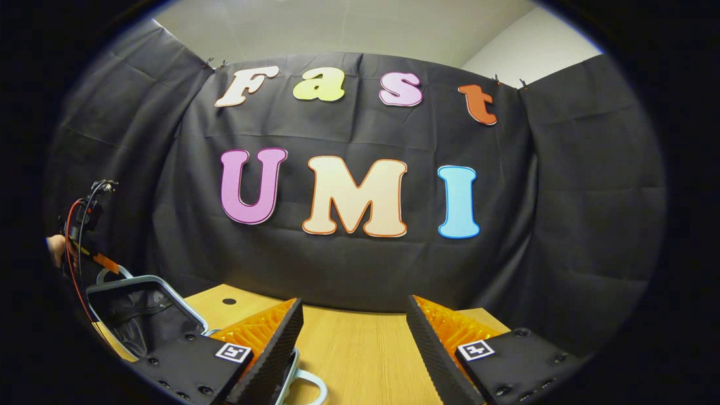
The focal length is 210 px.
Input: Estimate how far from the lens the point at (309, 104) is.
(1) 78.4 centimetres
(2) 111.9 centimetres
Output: 1
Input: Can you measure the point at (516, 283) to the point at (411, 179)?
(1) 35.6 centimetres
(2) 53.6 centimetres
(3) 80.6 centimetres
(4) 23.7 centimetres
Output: 3
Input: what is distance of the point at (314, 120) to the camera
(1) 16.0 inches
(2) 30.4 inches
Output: 2
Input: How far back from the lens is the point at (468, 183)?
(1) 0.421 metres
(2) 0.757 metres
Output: 2
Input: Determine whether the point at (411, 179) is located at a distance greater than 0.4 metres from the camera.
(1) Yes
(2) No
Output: 1
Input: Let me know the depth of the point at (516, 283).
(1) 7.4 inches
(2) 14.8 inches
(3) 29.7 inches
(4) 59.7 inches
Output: 3
